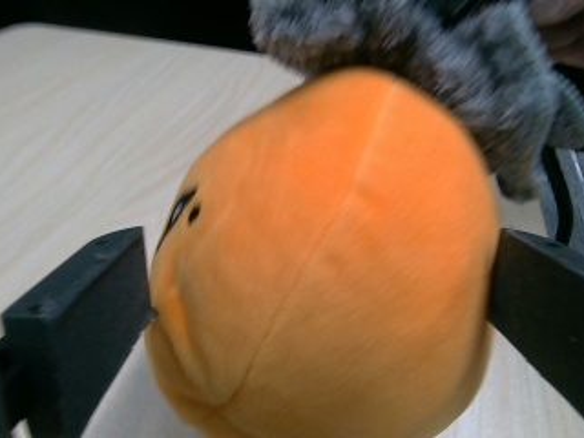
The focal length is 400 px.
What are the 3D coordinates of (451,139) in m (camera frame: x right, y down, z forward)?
(0.041, -0.020, 0.102)

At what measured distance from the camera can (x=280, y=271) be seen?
73 millimetres

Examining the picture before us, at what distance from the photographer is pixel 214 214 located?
0.278 feet

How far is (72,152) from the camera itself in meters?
0.291

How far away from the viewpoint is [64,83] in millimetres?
378

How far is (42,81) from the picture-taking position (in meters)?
0.381

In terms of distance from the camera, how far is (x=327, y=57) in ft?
0.414

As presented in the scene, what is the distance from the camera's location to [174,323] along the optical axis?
81mm

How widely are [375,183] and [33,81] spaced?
41.9 centimetres

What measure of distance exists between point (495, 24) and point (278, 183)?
88 millimetres

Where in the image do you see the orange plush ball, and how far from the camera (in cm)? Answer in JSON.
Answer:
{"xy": [325, 265], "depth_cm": 7.2}

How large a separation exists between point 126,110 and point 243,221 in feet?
1.014

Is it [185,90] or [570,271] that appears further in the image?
[185,90]

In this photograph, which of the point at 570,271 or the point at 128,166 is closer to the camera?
the point at 570,271

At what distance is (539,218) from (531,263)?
21.1 cm

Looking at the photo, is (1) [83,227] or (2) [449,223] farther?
(1) [83,227]

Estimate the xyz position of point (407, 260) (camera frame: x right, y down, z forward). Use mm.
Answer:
(22, 8, 76)

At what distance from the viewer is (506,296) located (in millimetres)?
86
